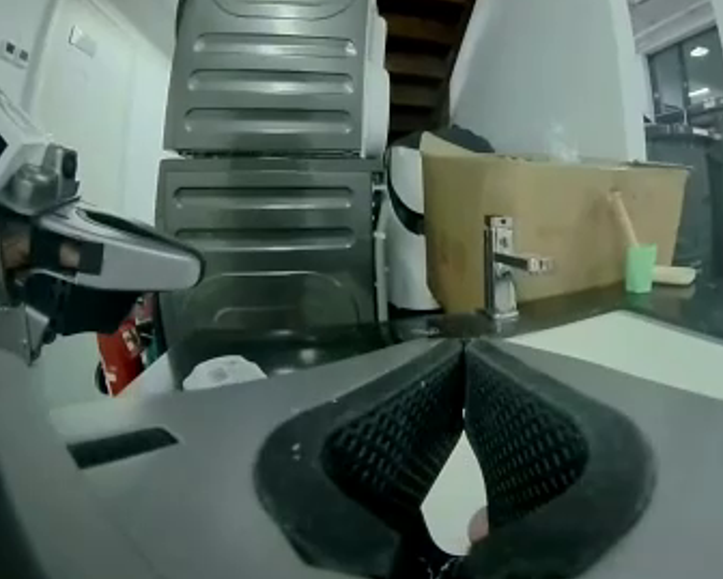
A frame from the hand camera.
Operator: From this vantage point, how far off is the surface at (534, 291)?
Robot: 0.57 metres
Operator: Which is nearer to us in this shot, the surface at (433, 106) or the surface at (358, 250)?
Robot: the surface at (358, 250)
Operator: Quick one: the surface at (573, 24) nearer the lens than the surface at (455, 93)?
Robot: yep
